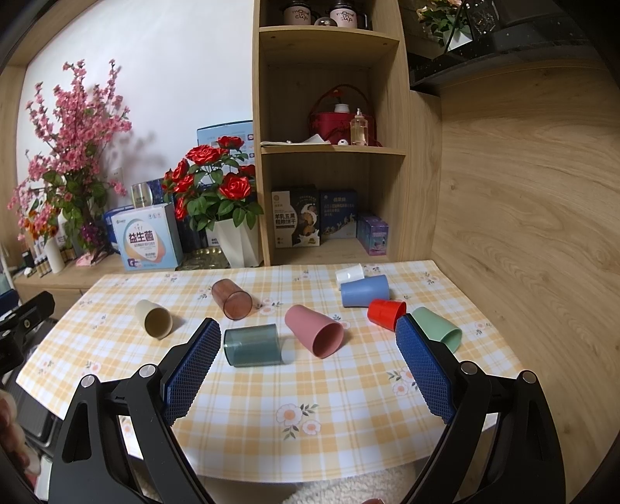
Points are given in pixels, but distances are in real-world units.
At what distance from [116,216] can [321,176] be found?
33.72 inches

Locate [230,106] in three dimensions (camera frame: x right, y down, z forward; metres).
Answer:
(-0.315, -0.633, 0.829)

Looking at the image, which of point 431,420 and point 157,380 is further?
point 431,420

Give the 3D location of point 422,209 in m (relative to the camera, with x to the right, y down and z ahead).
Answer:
(0.364, -0.149, 0.676)

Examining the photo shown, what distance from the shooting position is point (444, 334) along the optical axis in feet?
1.130

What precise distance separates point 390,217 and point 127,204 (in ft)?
4.022

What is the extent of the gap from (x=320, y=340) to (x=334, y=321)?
60 mm

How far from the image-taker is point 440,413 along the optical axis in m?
0.061

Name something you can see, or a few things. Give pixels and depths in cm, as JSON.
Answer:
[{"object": "blue cup", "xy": [365, 291], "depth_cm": 51.0}, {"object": "red cup", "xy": [386, 310], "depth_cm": 44.7}, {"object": "green cup", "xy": [438, 328], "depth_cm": 36.4}, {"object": "pink cup", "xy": [315, 330], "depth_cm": 38.2}, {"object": "small white cup", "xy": [350, 273], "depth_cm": 58.5}, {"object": "smoky teal cup", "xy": [252, 345], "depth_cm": 36.5}]

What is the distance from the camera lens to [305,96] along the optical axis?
794 millimetres

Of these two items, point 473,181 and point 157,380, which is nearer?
point 157,380

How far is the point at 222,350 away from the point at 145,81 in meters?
1.224

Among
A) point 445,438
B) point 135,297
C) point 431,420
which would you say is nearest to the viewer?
point 445,438

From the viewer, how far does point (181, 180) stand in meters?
0.561

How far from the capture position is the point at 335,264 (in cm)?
79.6

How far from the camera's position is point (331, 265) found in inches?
29.13

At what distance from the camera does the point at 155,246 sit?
30.16 inches

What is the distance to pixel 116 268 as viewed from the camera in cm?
82.2
